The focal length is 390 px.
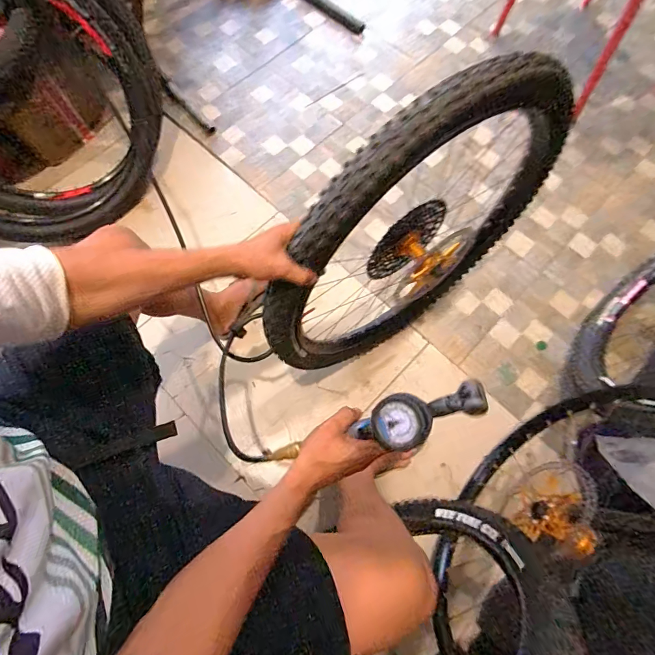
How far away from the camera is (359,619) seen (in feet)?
1.485

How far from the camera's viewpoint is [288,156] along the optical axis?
4.255 ft

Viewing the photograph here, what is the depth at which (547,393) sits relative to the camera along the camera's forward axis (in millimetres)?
1046

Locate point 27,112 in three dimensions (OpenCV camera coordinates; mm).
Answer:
(-887, -636, 1105)

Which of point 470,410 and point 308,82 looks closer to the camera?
point 470,410

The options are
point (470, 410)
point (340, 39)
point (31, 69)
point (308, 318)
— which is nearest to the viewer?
point (470, 410)

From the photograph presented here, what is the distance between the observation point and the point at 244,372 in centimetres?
104.0

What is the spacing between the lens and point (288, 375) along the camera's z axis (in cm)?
105.8

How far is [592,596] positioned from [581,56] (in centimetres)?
189.8

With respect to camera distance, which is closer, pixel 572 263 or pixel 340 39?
pixel 572 263

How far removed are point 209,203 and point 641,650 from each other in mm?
1288

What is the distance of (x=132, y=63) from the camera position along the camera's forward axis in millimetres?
1151

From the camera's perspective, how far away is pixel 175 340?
3.499ft

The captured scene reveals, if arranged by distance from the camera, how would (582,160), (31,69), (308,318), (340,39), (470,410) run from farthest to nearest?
(340,39) → (582,160) → (31,69) → (308,318) → (470,410)

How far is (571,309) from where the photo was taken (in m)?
1.147

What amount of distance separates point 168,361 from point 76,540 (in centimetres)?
72.0

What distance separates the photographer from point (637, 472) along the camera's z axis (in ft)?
2.387

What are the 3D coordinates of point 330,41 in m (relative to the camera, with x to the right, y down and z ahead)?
(0.008, -1.092, 1.488)

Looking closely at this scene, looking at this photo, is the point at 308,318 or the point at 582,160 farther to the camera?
the point at 582,160

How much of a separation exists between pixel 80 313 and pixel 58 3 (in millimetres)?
1042

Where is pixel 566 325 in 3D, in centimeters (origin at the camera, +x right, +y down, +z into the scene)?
(66.5, -0.5, 113.2)

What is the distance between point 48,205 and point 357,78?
43.77 inches

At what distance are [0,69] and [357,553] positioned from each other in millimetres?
1444
